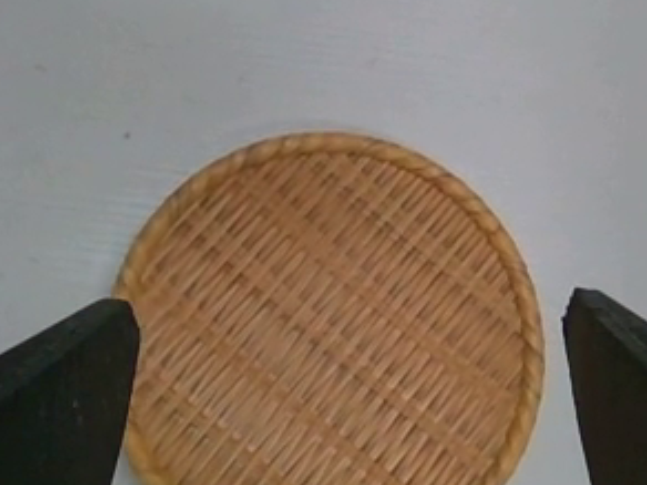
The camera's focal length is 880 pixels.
For this image, determine the depth of point x=555, y=136. (Unit: metres) No need to be exact. Digits only. Answer: 0.41
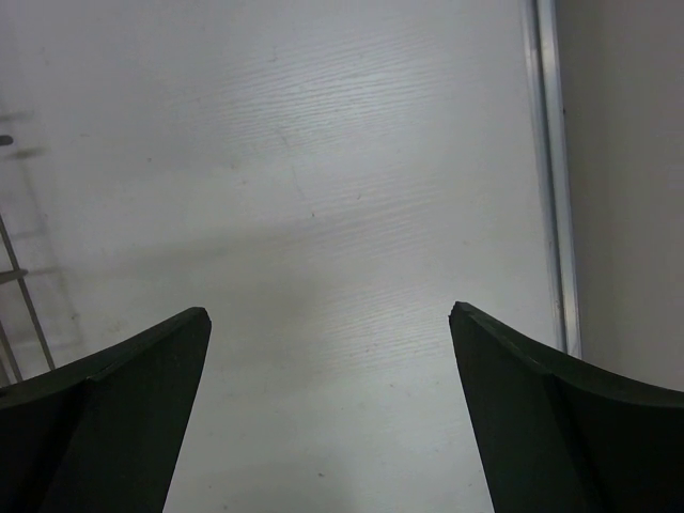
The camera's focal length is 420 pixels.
For this image, determine the depth of point x=133, y=184. (Unit: metres) No need to be exact. Digits only. Answer: 0.30
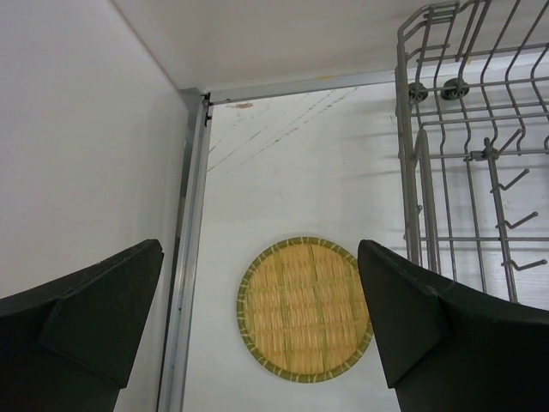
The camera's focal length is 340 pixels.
For this image, determine the depth of point x=454, y=275. (Unit: metres) No need to be exact. Digits only. Answer: 0.41
